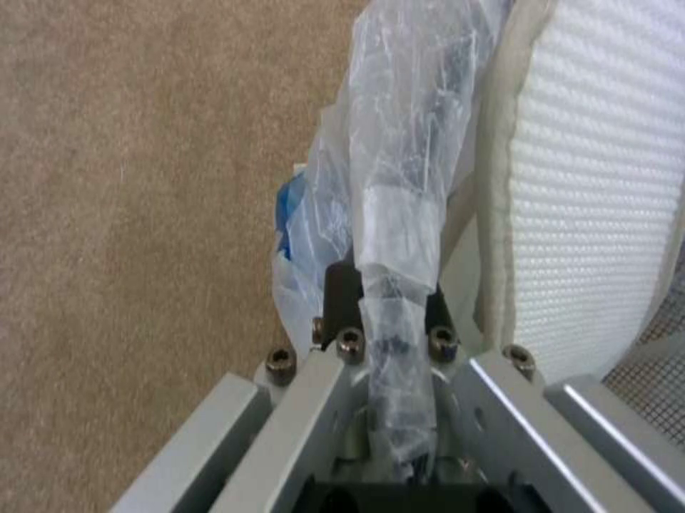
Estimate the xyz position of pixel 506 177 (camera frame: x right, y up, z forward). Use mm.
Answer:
(56, 21, 117)

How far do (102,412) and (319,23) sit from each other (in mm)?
433

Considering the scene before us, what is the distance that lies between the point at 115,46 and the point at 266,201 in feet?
0.76

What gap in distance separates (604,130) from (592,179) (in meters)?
0.01

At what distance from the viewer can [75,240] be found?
0.35 metres

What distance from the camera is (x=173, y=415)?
32.7cm

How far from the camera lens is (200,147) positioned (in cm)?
40.1

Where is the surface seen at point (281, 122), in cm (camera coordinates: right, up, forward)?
(-7.5, 12.7, 43.0)

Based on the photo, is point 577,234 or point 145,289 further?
point 145,289

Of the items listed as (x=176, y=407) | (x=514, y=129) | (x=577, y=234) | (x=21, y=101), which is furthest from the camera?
(x=21, y=101)

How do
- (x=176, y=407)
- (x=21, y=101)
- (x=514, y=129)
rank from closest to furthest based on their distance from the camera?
(x=514, y=129) < (x=176, y=407) < (x=21, y=101)

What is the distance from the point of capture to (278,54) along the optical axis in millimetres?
455

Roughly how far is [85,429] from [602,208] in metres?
0.40

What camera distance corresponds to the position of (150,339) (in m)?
0.34

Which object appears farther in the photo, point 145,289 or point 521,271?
point 145,289

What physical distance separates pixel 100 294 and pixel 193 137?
0.16 m

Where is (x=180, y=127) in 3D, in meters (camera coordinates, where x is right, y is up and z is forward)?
(-0.187, 0.114, 0.401)

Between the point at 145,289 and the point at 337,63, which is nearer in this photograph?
the point at 145,289

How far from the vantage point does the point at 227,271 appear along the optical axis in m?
0.37

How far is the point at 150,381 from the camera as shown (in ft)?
1.08

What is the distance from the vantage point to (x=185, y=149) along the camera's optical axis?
396 mm

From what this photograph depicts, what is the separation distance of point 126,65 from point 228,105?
122 millimetres

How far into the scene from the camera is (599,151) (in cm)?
13.0
